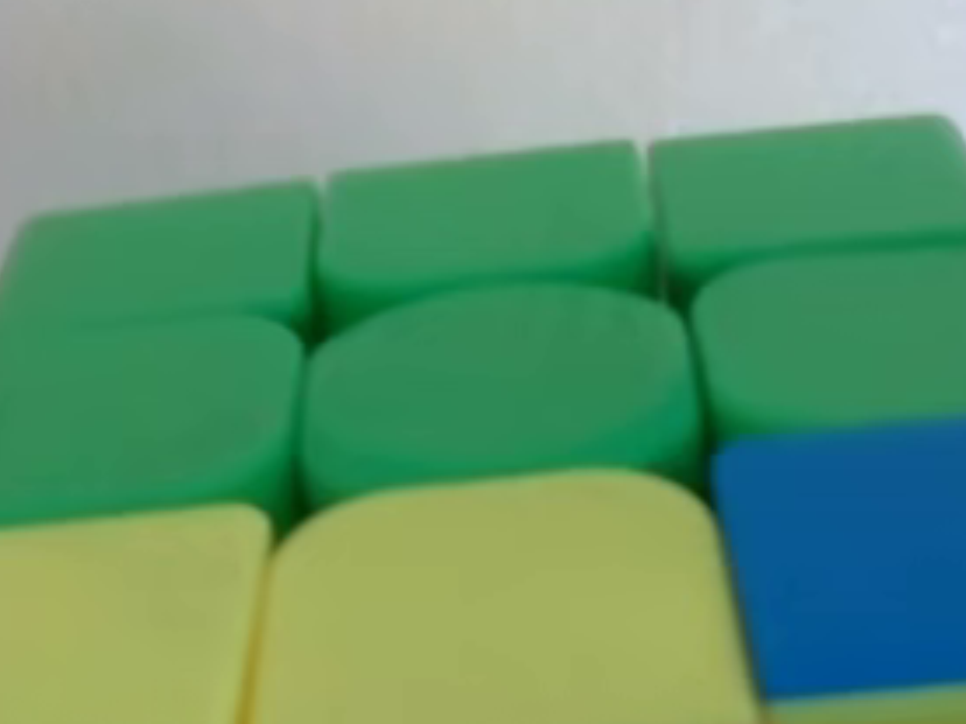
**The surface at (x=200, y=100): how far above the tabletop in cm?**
approximately 0.0 cm

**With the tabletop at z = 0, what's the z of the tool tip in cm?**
approximately 23.6 cm

